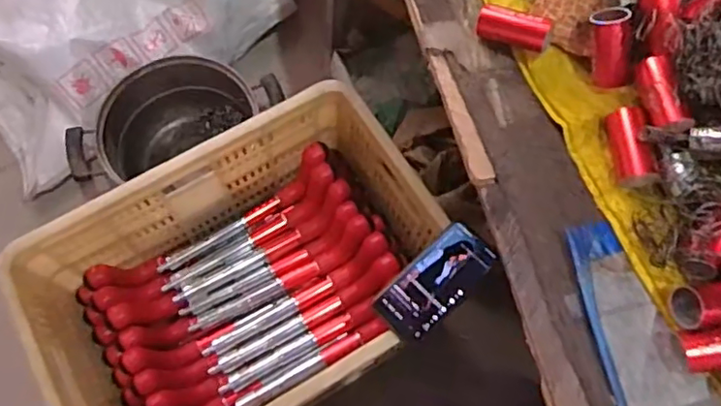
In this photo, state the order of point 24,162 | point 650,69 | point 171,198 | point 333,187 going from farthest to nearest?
point 24,162 → point 333,187 → point 171,198 → point 650,69

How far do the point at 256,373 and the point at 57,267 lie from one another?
0.33 m

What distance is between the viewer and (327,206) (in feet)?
3.12

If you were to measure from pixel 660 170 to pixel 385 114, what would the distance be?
0.68 metres

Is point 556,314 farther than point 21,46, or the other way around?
point 21,46

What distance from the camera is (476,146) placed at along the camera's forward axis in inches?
20.20

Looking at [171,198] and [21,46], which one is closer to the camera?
[171,198]

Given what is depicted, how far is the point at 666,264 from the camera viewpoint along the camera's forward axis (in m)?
0.48

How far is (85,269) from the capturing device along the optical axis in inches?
34.43

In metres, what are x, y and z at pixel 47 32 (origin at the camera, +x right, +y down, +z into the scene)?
(-0.557, -0.303, 1.019)

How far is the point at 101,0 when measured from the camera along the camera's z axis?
1.06 m

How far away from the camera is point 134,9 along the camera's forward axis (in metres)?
1.08

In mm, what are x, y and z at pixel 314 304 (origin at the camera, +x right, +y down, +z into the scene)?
(-74, 160, 941)

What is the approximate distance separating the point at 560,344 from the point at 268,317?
1.867 feet

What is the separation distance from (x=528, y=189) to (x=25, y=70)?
0.95 m

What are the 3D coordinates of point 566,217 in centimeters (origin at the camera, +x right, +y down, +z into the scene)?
(16.5, 1.1, 49.4)

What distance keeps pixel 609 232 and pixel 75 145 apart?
823 millimetres

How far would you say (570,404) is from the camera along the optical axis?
1.455ft

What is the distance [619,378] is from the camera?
0.45m

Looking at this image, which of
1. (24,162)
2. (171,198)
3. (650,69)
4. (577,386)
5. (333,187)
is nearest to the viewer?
(577,386)

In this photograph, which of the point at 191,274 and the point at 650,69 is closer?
the point at 650,69

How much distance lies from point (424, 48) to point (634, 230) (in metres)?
0.23

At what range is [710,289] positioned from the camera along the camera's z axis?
0.47 metres
